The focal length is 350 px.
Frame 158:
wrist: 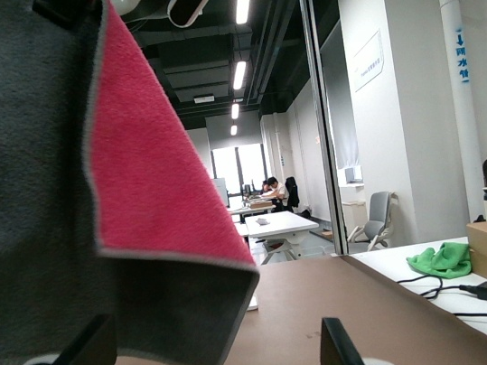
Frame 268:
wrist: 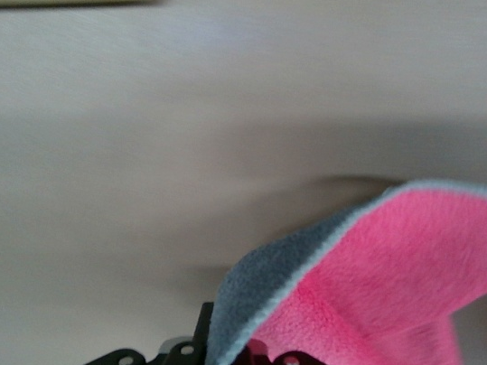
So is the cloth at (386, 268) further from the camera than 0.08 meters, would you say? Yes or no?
Yes.
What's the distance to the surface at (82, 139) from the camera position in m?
0.18 meters.
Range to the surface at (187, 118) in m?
0.18 meters.
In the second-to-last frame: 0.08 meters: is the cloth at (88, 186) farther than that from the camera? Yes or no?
Yes.
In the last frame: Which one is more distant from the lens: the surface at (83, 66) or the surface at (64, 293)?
The surface at (64, 293).
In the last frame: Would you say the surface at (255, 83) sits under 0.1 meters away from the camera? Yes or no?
No.
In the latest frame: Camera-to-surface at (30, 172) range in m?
0.19 meters.
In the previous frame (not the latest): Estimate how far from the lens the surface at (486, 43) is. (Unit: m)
2.51 meters.
